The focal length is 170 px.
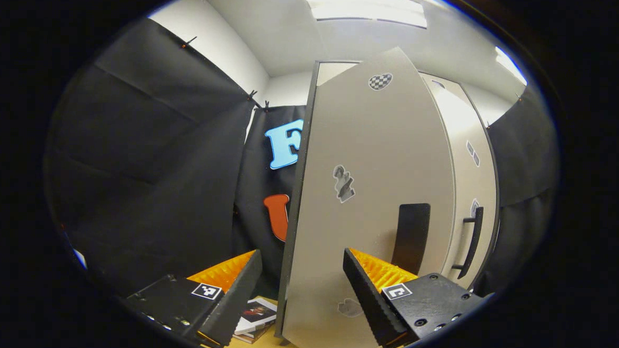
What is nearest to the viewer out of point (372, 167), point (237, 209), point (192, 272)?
point (372, 167)

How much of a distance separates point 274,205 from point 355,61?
2.716 feet

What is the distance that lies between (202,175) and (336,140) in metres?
0.666

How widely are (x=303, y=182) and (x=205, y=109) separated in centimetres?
71.2

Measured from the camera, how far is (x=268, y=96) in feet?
5.939

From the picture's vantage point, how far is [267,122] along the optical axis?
1074 mm

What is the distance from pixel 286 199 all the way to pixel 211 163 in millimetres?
435

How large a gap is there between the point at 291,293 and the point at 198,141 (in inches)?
29.72

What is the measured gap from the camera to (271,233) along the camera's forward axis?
844 millimetres

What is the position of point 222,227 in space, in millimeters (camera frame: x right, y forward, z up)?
(-453, 759, -320)

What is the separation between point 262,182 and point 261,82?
1.628 meters

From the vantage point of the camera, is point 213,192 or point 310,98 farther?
point 213,192

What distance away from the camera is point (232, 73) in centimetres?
125.5

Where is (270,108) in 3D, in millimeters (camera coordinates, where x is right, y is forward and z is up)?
(-278, 1105, 534)

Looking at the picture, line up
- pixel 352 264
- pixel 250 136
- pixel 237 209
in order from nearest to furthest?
pixel 352 264, pixel 237 209, pixel 250 136

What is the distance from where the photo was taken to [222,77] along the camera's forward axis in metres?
0.694

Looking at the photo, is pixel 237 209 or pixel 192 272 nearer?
pixel 192 272

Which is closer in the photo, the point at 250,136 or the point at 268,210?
the point at 268,210

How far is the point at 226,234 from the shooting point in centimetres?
77.2

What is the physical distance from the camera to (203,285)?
0.063m

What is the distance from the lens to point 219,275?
84 millimetres

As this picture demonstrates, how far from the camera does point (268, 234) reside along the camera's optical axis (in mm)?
841

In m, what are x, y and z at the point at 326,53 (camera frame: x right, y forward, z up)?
(0.206, 1.462, 1.578)
